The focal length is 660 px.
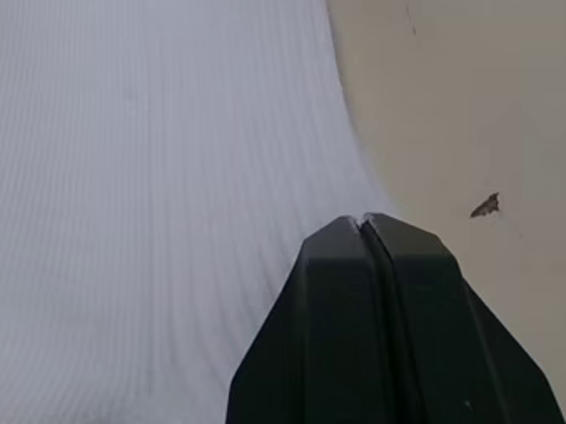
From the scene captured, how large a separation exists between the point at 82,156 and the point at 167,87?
0.78 inches

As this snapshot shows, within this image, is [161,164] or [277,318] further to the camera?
[161,164]

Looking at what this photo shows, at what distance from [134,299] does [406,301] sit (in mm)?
44

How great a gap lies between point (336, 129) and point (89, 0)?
0.199 feet

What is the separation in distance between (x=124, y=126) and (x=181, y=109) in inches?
0.41

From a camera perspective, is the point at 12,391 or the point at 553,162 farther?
the point at 553,162

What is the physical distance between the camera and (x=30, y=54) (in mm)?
125

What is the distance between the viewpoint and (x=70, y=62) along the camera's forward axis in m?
0.124

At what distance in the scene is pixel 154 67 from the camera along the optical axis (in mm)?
122

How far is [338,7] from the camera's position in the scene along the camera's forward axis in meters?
0.133

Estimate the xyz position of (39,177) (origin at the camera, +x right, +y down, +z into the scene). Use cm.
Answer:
(-4.1, -0.6, 11.0)

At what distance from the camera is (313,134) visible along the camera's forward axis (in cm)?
11.1

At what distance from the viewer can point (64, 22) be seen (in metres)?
0.130

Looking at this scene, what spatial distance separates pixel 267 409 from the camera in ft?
0.209

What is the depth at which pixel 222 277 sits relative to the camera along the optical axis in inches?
3.83

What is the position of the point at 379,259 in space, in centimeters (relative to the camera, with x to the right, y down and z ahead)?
(1.1, 0.5, 7.5)

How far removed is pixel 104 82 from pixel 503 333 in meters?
0.085

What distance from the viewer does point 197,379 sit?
87 mm

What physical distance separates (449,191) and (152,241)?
2.00 inches

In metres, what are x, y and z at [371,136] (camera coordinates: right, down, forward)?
(0.016, -0.014, 0.116)

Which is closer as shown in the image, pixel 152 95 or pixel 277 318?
pixel 277 318
